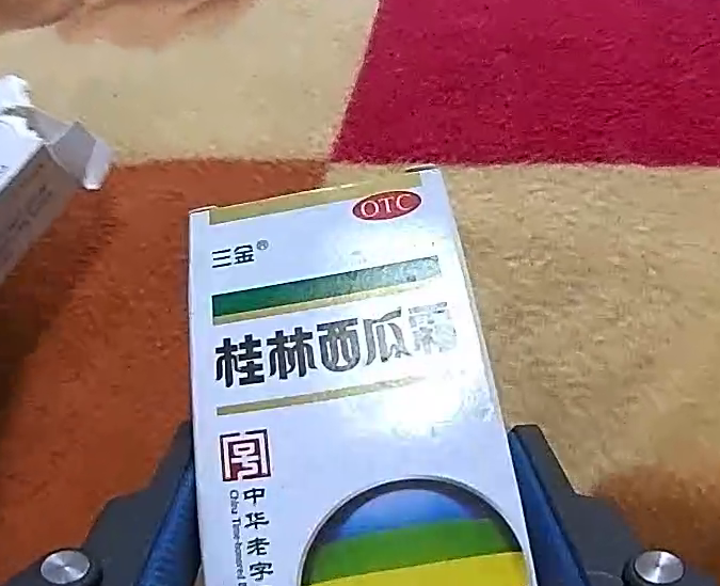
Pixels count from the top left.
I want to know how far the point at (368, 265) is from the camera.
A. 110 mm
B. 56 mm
A
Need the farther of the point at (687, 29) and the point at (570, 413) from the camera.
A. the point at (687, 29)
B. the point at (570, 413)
A
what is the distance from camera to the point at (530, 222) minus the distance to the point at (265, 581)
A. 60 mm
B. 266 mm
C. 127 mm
A
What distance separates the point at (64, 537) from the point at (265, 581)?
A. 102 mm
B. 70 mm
B
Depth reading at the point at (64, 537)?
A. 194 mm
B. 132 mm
B
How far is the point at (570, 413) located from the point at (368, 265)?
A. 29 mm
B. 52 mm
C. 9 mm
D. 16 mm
B
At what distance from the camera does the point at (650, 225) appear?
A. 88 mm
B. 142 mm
B
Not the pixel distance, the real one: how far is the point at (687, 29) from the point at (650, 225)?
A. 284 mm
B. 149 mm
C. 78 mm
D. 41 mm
C
